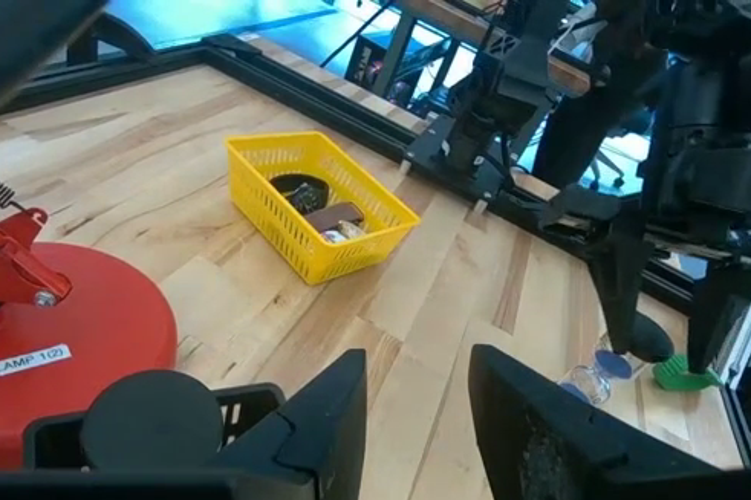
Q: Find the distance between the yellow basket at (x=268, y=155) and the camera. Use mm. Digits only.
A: 463
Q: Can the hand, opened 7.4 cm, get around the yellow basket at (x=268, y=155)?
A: Nope.
